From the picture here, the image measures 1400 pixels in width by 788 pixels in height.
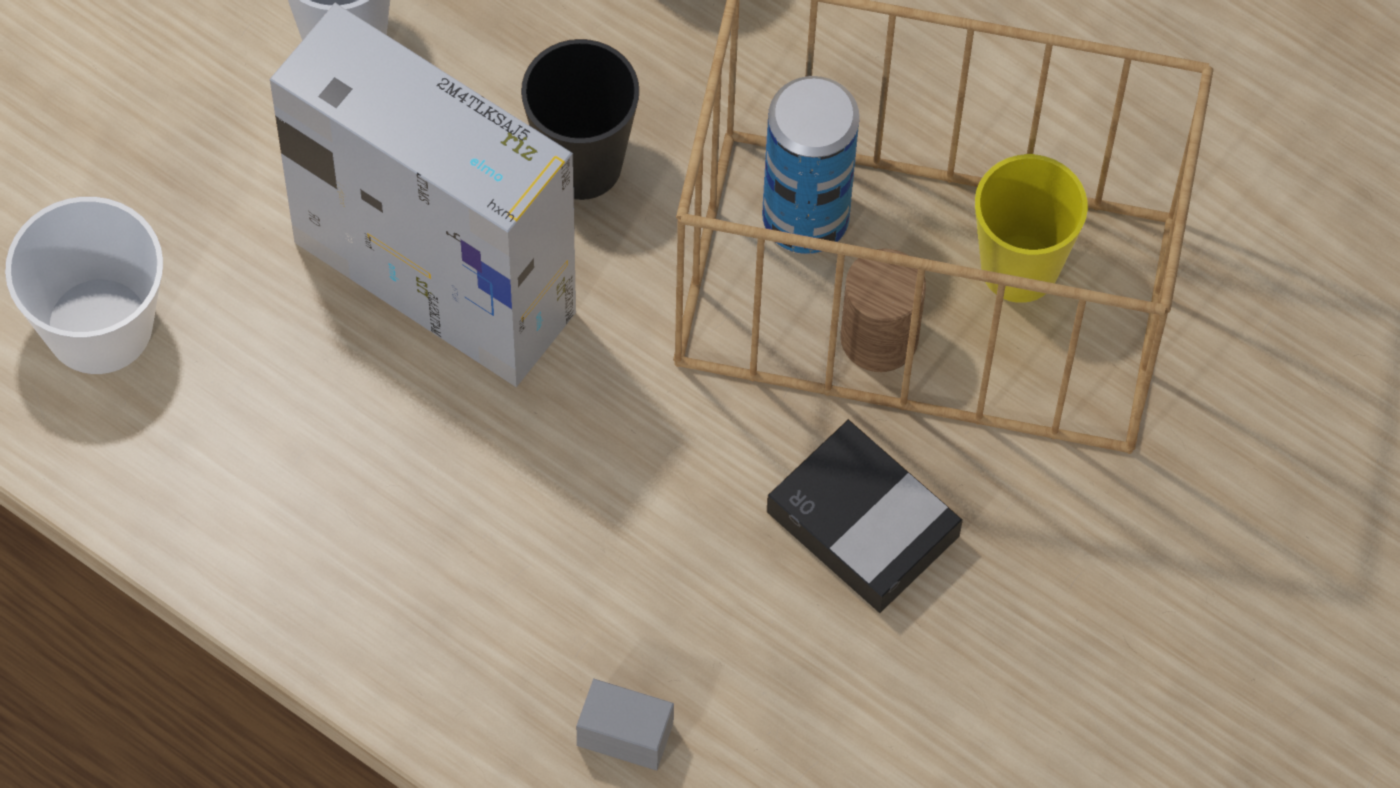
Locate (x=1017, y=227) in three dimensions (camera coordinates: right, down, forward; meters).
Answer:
(0.191, -0.100, 2.657)

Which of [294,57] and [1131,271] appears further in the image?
[1131,271]

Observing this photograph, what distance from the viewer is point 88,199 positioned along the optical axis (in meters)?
2.58

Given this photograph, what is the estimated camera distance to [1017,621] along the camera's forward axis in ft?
8.41

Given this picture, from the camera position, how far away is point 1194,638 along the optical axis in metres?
2.56

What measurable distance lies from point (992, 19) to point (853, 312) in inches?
10.18

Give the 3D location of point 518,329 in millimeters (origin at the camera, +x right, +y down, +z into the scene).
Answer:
(-105, -37, 2557)

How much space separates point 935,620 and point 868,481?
9.0cm

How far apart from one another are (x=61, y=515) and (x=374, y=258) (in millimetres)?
237

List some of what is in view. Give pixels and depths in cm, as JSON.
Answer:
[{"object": "cylinder", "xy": [879, 313], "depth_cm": 256.4}]

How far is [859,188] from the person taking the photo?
268.1 centimetres

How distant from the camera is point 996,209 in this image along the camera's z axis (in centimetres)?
262.9

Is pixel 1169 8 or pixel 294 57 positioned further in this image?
pixel 1169 8

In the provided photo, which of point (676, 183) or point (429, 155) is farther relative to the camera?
point (676, 183)

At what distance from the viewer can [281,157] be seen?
8.395 feet

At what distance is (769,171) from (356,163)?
0.839 ft

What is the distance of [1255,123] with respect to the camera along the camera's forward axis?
2.70 meters

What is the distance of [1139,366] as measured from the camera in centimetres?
262.8
